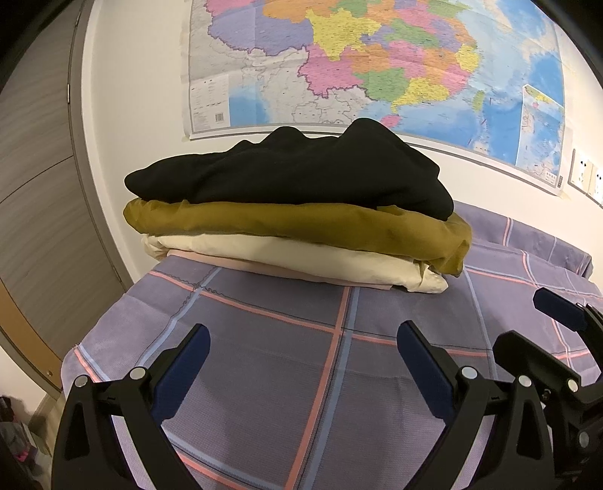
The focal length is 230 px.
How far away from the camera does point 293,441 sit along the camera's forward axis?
134mm

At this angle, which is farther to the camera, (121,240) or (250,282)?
(121,240)

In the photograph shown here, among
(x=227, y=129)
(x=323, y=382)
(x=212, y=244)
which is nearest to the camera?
(x=323, y=382)

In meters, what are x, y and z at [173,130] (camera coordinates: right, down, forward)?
(-0.383, -0.372, 0.528)

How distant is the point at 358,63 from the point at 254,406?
52.5 cm

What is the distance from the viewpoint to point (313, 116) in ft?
1.326

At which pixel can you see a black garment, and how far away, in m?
[294,173], 0.223 m

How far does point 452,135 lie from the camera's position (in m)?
0.321

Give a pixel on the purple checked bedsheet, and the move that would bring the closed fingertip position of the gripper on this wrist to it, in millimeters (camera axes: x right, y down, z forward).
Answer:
(264, 362), offset (-35, 61, 61)

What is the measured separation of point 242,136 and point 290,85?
16.7 centimetres

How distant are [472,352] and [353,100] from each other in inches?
17.44

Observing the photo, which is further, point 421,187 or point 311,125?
point 311,125

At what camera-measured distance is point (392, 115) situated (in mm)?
349

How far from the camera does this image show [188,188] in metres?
0.250

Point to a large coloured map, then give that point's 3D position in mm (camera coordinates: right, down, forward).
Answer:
(377, 64), at (136, -353, 298)

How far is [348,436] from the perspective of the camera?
13.6cm

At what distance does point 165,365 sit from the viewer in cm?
7.5

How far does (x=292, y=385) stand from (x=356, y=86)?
47.1cm

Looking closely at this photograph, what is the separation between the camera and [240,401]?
160 mm

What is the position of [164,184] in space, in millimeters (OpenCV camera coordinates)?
(-185, -96, 257)
